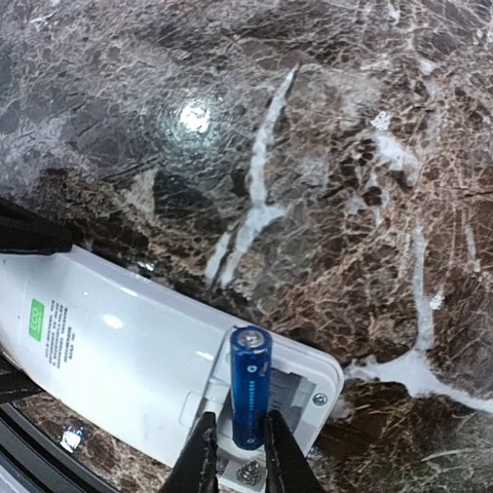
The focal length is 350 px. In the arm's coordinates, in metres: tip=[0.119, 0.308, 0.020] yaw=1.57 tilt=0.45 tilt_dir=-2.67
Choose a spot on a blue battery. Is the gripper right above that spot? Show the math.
Blue battery: at (251, 341)
Spot straight below the gripper: (250, 404)
Offset right in the image ≈ 0.005 m
Offset up in the image ≈ 0.031 m
Image right, in the arm's axes = (cos(yaw), sin(yaw)) = (cos(1.57), sin(1.57)) = (0.001, 1.000)
Image up, in the arm's axes = (-sin(yaw), cos(yaw)) = (-1.000, 0.001)
Move = offset right × image right + offset up × image up = 0.005 × (0.001, 1.000) + 0.031 × (-1.000, 0.001) = (-0.031, 0.005) m
Target = tip + move = (0.119, 0.308) + (-0.031, 0.005) = (0.088, 0.313) m
Distance to move = √((-0.031)² + 0.005²) = 0.031 m
Lined up (within 0.02 m)? 0.031 ≥ 0.02, so no
